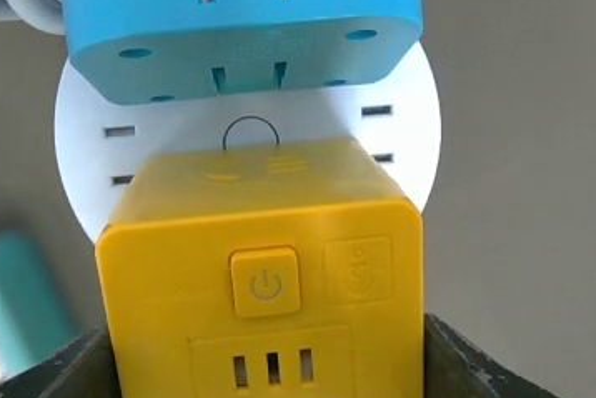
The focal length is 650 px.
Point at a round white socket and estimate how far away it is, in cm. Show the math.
Location: (104, 139)
Edges: (55, 152), (439, 132)
Size in pixels = √((439 − 55)² + (152 − 132)²) = 385 px
Physical size ≈ 10.0 cm
Distance = focal length × physical size / size in pixels = 650 × 10.0 / 385 = 16.9 cm
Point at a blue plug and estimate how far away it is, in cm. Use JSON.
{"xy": [285, 5], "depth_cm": 11.8}
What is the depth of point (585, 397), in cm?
23.0
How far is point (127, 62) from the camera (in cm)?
13.0
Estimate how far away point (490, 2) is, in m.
0.19
